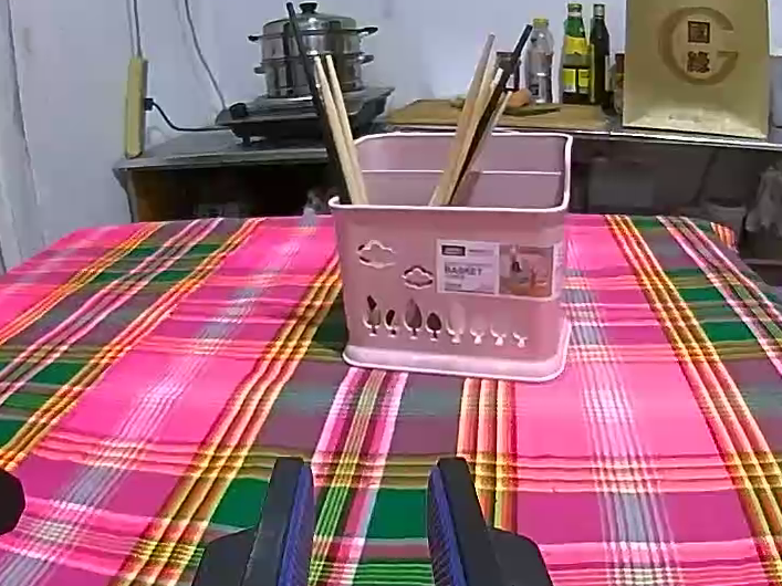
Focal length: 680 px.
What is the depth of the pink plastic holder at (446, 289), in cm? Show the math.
Actual span ≈ 13.8 cm
Edge pixels: (339, 254), (564, 256)
Span in pixels = √((564 - 339)² + (256 - 254)²) = 225 px
Depth = focal length · actual span / span in pixels = 680 · 13.8 / 225 = 41.7 cm
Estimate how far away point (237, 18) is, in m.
1.77
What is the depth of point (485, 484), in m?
0.32
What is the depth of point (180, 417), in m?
0.40
